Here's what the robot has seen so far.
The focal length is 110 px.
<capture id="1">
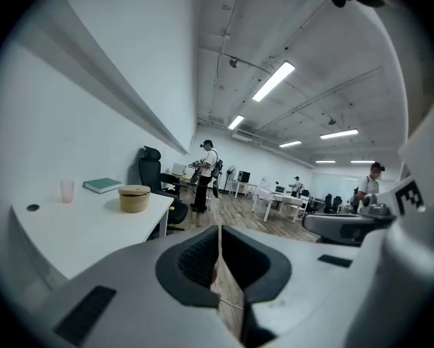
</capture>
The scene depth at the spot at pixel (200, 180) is 2.52 metres.
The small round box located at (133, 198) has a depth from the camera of 0.48 metres.
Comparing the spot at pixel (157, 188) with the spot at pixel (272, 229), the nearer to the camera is the spot at pixel (157, 188).
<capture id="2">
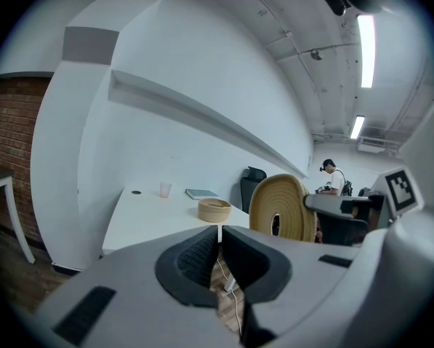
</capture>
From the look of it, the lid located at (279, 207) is 0.19 metres from the camera.
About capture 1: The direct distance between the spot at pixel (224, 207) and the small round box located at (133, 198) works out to 3.05 metres.
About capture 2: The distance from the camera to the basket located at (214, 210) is 0.55 metres.
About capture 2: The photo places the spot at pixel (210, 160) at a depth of 1.07 metres.
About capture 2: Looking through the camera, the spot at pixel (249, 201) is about 1.26 metres away.
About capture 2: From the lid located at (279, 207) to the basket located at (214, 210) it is 0.40 metres.
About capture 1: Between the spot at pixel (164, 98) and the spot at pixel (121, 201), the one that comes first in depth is the spot at pixel (121, 201).
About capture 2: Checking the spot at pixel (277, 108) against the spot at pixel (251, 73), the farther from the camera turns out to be the spot at pixel (277, 108).
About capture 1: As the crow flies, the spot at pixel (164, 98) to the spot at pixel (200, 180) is 1.80 metres.
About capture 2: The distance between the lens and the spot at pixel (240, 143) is 1.27 metres.
